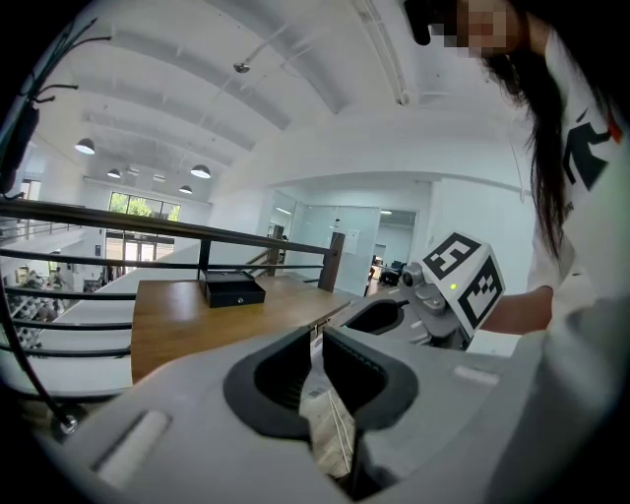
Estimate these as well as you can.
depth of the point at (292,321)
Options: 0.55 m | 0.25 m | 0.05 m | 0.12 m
0.55 m
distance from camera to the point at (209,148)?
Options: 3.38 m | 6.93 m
3.38 m
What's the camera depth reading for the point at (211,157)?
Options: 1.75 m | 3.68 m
3.68 m
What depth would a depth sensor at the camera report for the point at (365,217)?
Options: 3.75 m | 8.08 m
3.75 m
